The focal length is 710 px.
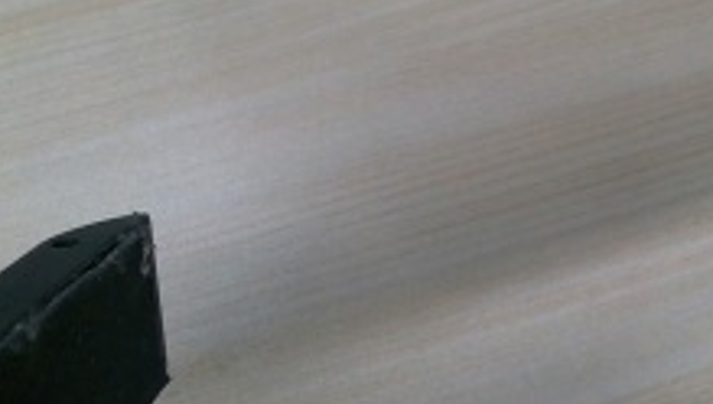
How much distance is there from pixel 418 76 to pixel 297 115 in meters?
0.027

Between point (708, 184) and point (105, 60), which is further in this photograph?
point (105, 60)

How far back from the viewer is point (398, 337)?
0.432 feet

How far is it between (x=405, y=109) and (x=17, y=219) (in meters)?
0.080

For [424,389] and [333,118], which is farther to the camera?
[333,118]

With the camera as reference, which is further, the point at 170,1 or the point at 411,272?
the point at 170,1

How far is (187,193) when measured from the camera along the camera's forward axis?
0.147 m

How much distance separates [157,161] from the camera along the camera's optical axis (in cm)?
15.1

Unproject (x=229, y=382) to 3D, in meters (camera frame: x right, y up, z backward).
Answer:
(-0.022, -0.033, -0.132)

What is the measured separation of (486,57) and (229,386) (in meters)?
0.086

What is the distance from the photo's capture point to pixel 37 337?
6.9cm

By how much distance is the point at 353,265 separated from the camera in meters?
0.138

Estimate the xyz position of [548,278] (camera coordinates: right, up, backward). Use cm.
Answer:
(3.7, -1.5, -13.3)

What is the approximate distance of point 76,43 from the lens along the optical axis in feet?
0.540

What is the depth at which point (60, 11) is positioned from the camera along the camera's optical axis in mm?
168

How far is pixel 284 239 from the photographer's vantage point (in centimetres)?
14.2

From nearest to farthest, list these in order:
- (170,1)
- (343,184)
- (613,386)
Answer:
(613,386)
(343,184)
(170,1)

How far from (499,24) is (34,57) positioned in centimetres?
10.3

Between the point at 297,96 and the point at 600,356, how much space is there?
0.082 m

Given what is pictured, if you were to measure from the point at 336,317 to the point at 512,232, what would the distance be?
38 mm

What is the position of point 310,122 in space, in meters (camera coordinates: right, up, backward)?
(-0.009, 0.017, -0.151)

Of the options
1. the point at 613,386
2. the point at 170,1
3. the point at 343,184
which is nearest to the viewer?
the point at 613,386

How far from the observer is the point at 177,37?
0.534 ft
